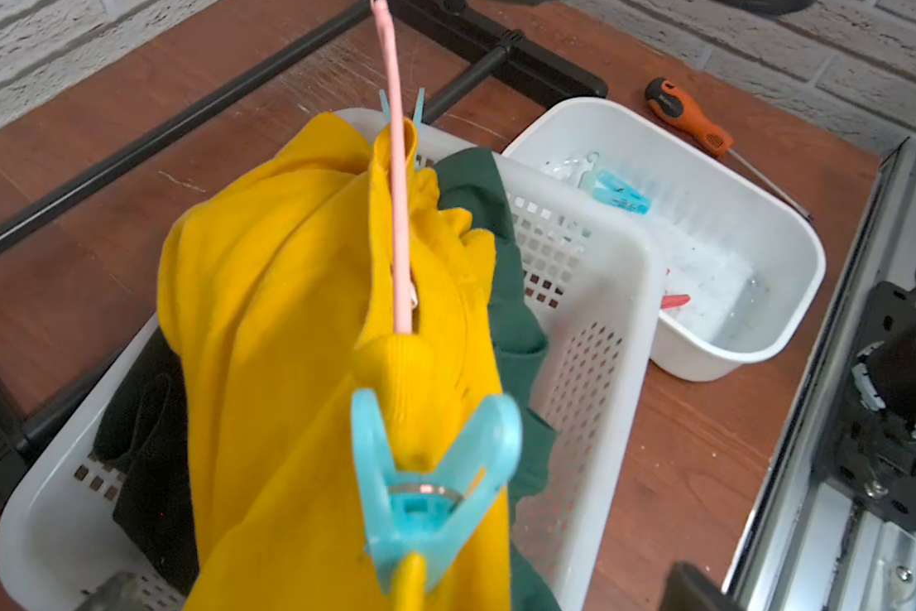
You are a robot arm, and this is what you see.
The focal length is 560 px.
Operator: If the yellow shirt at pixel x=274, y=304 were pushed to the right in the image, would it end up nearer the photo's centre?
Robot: yes
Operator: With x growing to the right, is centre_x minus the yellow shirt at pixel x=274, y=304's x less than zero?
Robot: no
